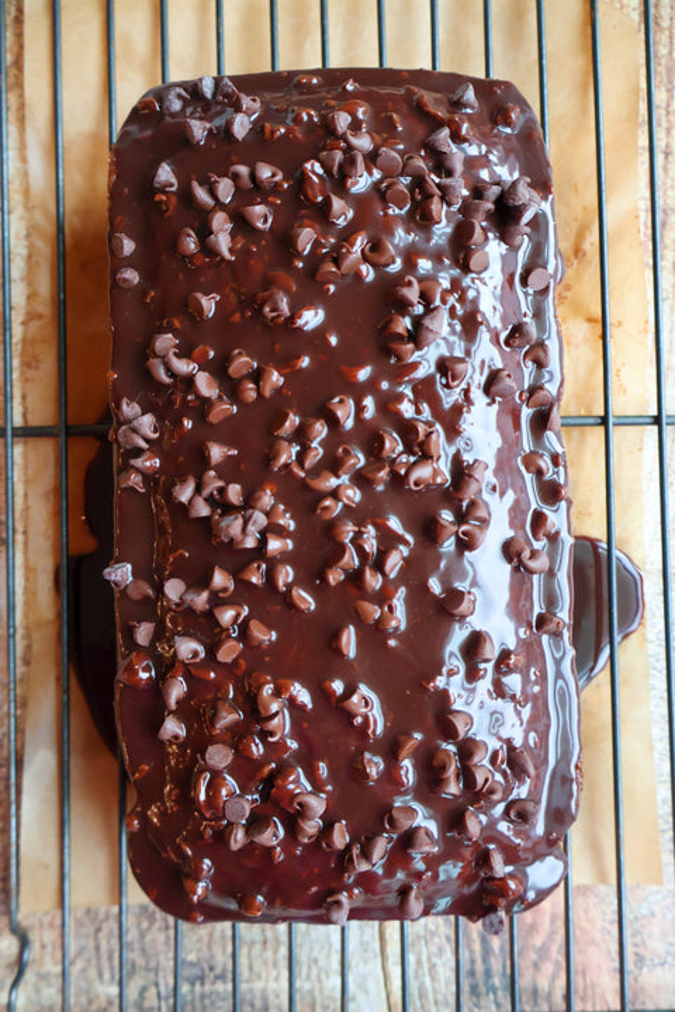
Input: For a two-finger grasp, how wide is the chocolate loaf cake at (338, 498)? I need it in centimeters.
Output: 11.5 cm
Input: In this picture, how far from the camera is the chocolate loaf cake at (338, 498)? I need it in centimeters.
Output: 29.8 cm
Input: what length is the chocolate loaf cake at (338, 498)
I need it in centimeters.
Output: 21.7 cm
